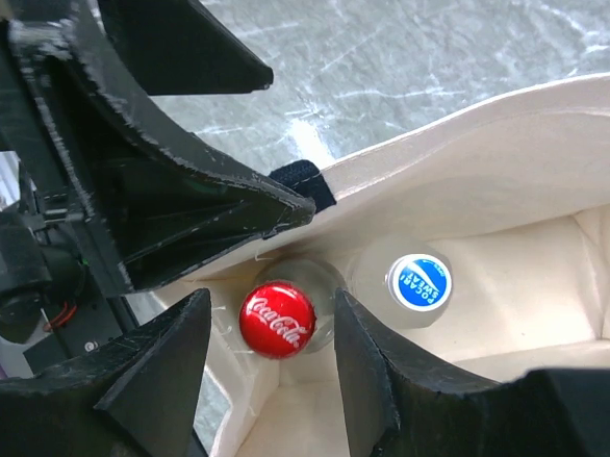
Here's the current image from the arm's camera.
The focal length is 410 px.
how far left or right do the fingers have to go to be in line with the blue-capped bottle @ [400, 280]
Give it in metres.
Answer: right 0.064 metres
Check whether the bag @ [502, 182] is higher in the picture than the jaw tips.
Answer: yes
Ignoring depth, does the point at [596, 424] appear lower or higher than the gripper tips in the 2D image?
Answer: lower
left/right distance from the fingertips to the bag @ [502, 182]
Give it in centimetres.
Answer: right 14.5 centimetres
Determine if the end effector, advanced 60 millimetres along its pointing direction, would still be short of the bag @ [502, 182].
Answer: yes
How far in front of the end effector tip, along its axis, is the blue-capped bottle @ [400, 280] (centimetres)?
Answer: roughly 4.1 centimetres
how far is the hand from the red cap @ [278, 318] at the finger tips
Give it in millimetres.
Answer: roughly 11 millimetres
